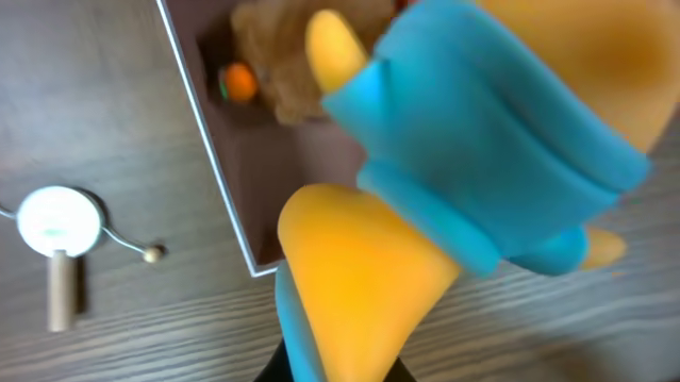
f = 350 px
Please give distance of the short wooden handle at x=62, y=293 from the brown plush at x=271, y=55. roughly 8.8 in
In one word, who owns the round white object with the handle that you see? Unknown
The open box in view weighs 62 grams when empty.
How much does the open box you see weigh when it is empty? The open box weighs 62 grams when empty.
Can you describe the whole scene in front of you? A large, blurry blue and orange-yellow object fills much of the right side, close to the camera. Behind it is an open box holding a fuzzy brown item and a small orange ball, resting on a grey-brown wood-grain surface. A round white object with a handle lies to the left of the box.
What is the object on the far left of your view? It looks like a small white pellet drum with a short handle and a bead on a string.
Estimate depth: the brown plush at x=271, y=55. roughly 7.8 in
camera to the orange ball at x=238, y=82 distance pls roughly 8.2 in
